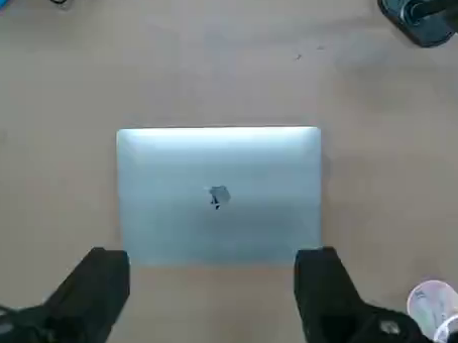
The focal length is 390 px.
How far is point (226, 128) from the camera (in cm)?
58.1
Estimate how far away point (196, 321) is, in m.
0.63
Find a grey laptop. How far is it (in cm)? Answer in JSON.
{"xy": [212, 195], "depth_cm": 59.0}
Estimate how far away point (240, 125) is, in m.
0.59
